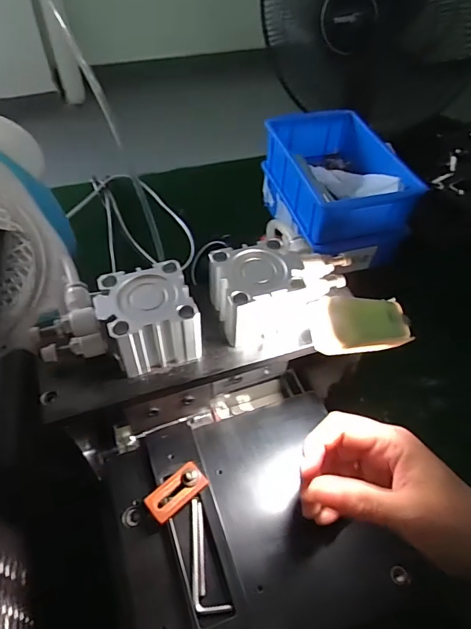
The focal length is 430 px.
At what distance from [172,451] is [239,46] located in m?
2.135

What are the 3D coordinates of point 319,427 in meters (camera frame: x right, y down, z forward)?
(0.051, 0.069, 0.265)

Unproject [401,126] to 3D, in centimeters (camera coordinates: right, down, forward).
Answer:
(35.4, -40.0, 92.5)

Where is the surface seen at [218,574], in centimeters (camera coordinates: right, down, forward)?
(-1.0, 15.9, 26.6)

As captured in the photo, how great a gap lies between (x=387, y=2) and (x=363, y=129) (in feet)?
1.468

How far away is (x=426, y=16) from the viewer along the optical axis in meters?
0.823

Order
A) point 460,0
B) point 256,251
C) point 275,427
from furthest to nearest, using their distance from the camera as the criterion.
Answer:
1. point 460,0
2. point 275,427
3. point 256,251

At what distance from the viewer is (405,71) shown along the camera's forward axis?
0.896 meters

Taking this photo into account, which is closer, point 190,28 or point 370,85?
point 370,85

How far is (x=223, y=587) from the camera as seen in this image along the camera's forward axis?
0.262 meters

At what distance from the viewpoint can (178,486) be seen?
0.959 ft

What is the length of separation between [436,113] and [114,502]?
93.9cm

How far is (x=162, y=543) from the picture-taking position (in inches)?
10.98

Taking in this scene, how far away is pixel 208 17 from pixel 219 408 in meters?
2.176

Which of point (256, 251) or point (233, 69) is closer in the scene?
point (256, 251)

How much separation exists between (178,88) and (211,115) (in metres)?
0.262

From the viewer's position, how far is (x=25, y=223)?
386 millimetres

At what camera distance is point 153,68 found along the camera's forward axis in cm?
233.9

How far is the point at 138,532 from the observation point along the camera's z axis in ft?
0.940

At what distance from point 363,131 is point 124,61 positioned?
2245 mm

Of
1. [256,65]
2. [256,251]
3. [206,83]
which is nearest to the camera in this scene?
[256,251]

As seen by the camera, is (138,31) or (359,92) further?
(138,31)

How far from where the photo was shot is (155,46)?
2251 millimetres
